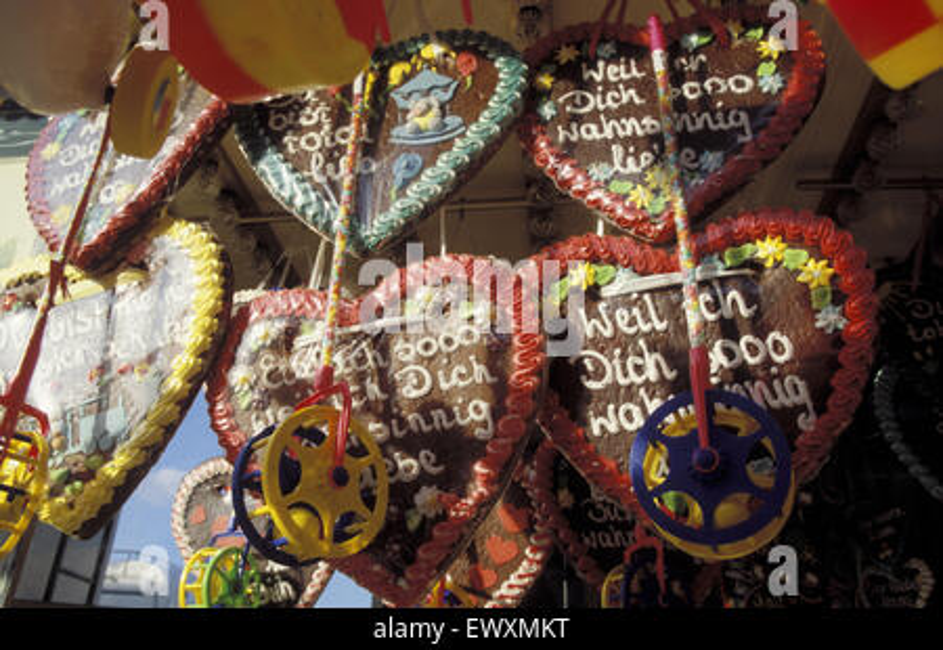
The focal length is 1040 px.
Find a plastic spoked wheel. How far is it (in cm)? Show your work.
Position in the image: (713, 477)
Edges: (652, 414), (774, 537)
Span in the image = sqrt((774 - 652)^2 + (537 - 414)^2) = 173 px
Actual span ≈ 13.2 cm
Distance = focal length * actual span / span in the image = 1040 * 13.2 / 173 = 79.4 cm
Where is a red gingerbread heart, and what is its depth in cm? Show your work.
Position in the image: (401, 399)
Edges: (271, 294), (501, 491)
Span in the image = sqrt((501 - 271)^2 + (491 - 294)^2) = 303 px
Actual span ≈ 27.3 cm
Distance = focal length * actual span / span in the image = 1040 * 27.3 / 303 = 93.7 cm
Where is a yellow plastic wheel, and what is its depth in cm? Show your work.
Position in the image: (315, 489)
Edges: (304, 409), (338, 556)
Span in the image = sqrt((338 - 304)^2 + (556 - 409)^2) = 151 px
Actual span ≈ 12.1 cm
Distance = focal length * actual span / span in the image = 1040 * 12.1 / 151 = 83.3 cm
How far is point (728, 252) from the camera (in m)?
0.92
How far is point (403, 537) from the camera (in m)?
0.89
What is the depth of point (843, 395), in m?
0.85
